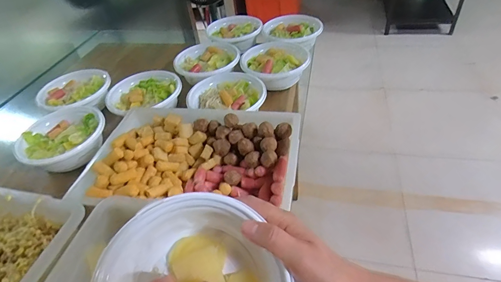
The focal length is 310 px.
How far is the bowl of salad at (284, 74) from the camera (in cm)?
74.8
